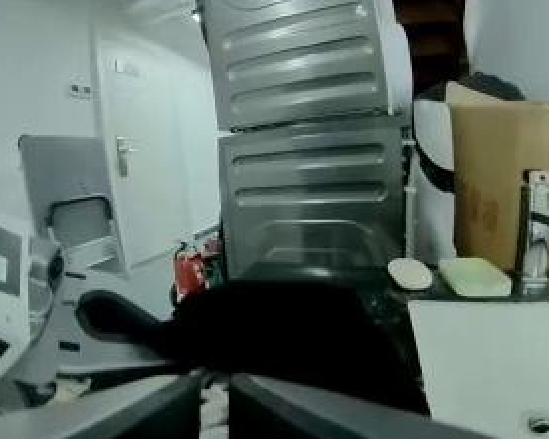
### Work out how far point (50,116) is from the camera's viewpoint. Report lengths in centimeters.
162.1 cm

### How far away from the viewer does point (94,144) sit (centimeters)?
179.7 cm

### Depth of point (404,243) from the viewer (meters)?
0.781 m

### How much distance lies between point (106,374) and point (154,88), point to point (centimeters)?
308.2 cm

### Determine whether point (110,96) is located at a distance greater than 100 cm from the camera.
yes

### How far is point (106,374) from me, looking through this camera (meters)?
0.154 m

